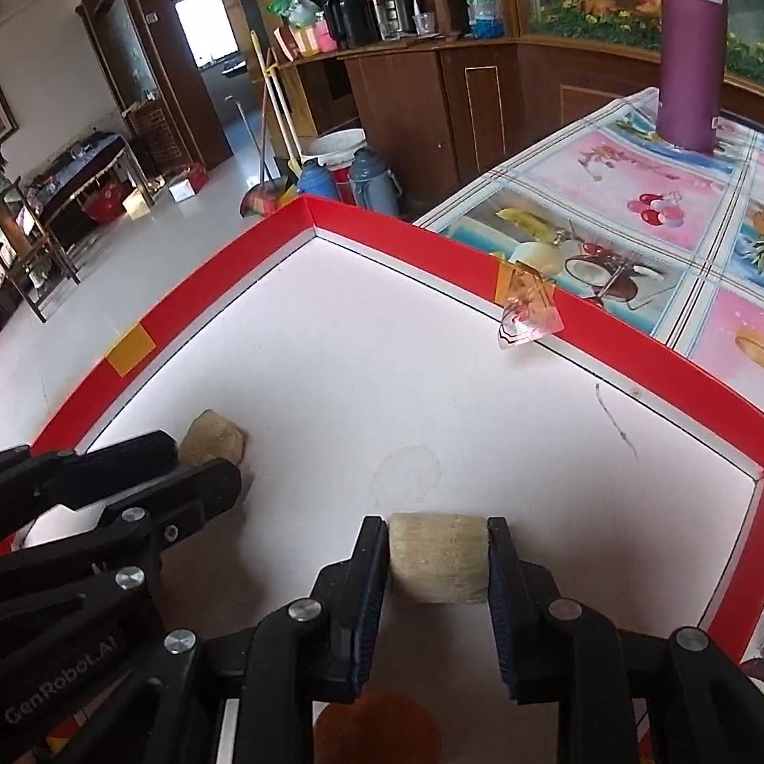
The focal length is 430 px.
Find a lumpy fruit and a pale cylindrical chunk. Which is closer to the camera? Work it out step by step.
Lumpy fruit: at (212, 437), depth ≈ 14.1 cm
Pale cylindrical chunk: at (438, 557), depth ≈ 10.3 cm
Compare the depths: 10.3 < 14.1
Closer: pale cylindrical chunk
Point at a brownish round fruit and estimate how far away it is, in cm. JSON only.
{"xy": [378, 750], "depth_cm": 7.7}
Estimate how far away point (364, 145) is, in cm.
136.9
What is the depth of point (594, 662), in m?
0.059
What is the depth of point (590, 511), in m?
0.131
